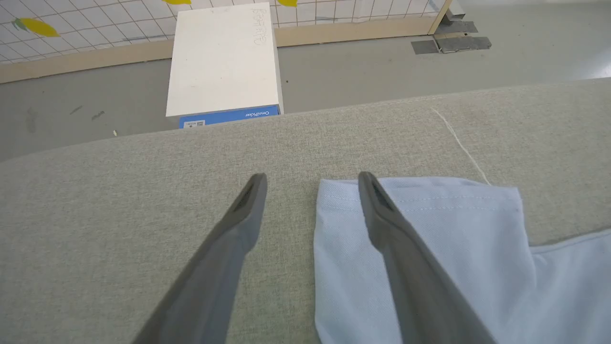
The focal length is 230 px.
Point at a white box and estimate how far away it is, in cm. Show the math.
Pixel: (223, 90)
Edges: (171, 70), (277, 58)
Span in pixels = √((277 - 171)² + (70 - 58)²) = 107 px
Physical span ≈ 22.8 cm
Depth = focal length × physical span / span in pixels = 230 × 22.8 / 107 = 49.0 cm
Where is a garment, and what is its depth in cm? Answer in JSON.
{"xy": [535, 289], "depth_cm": 14.1}
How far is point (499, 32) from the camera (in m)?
0.731
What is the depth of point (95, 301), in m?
0.147
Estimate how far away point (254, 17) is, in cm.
53.7
